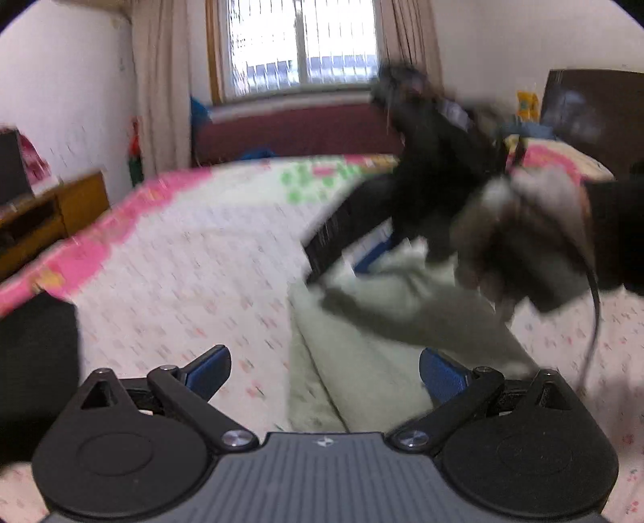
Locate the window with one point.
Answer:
(302, 44)

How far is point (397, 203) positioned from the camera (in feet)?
0.604

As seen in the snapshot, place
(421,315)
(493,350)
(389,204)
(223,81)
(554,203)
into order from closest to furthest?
(554,203) < (389,204) < (493,350) < (421,315) < (223,81)

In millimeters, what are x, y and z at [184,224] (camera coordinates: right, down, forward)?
(-267, -103, 526)

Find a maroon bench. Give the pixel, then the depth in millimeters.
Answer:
[298, 133], 1936 millimeters

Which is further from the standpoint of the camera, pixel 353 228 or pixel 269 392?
pixel 269 392

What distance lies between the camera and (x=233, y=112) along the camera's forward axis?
1974 millimetres

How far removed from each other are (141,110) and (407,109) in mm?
2387

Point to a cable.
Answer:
(595, 314)

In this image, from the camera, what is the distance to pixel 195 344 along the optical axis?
0.273 metres

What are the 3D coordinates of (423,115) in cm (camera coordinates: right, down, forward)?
(5.5, -9.1, 14.3)

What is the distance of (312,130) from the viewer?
1.929 meters

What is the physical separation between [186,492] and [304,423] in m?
0.173

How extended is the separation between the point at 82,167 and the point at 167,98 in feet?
2.659

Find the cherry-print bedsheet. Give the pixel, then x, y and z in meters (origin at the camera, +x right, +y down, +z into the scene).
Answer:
[181,262], at (-0.213, -0.024, 0.414)

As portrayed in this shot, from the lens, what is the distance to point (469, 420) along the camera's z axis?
67 millimetres

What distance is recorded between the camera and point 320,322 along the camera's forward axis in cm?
27.7

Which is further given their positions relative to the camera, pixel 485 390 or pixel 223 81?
pixel 223 81

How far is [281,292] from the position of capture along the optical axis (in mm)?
341

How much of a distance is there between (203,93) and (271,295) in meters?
2.305

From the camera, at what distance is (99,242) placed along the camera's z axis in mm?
559
